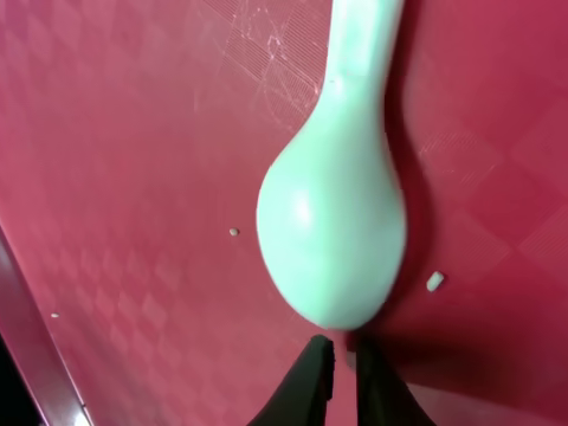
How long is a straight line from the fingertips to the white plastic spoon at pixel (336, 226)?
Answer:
About 40 mm.
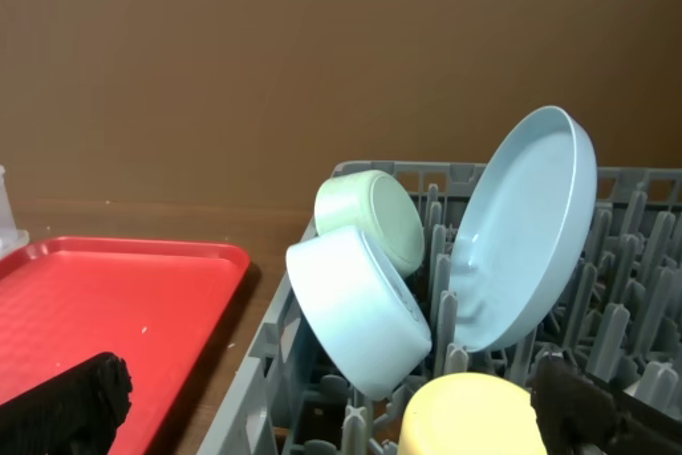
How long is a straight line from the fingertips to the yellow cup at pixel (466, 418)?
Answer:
About 90 mm.
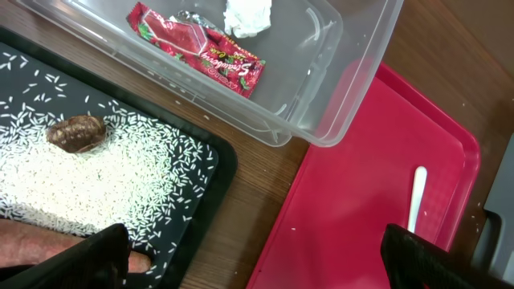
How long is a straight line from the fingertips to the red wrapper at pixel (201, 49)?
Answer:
About 221 mm.
